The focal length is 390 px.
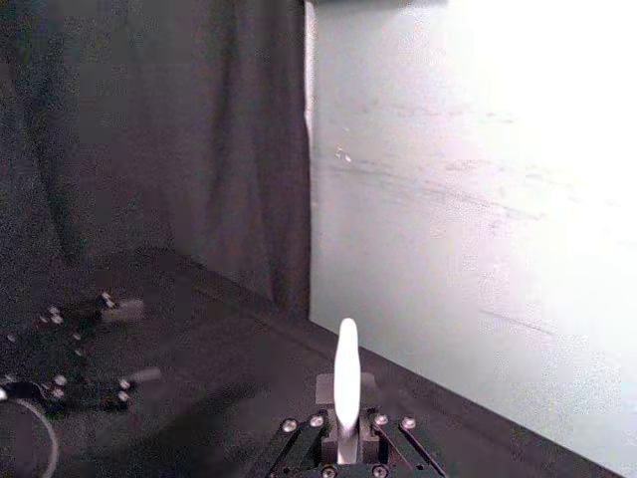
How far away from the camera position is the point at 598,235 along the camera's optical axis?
56.7 centimetres

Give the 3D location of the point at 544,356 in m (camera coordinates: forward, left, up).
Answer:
(0.659, -0.385, -0.197)

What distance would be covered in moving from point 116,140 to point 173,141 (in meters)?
0.10

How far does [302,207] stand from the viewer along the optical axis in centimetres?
86.9

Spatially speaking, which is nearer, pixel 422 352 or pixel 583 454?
pixel 583 454

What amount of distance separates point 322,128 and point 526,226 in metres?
0.44

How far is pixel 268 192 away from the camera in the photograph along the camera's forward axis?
34.25 inches

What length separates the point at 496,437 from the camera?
14.77 inches

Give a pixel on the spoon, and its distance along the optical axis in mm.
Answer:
(344, 378), 143 mm

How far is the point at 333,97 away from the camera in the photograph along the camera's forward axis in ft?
2.63

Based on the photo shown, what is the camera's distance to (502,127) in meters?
0.61

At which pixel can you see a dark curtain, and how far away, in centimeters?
[150, 150], 74.3 centimeters

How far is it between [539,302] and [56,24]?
2.895 ft

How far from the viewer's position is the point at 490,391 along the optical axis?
741 millimetres

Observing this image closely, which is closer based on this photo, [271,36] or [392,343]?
[271,36]

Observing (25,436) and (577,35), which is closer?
(25,436)

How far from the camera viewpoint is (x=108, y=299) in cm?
35.7

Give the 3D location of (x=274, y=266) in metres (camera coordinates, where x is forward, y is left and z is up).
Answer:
(0.929, 0.103, -0.063)

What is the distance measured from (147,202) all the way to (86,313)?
1.578ft
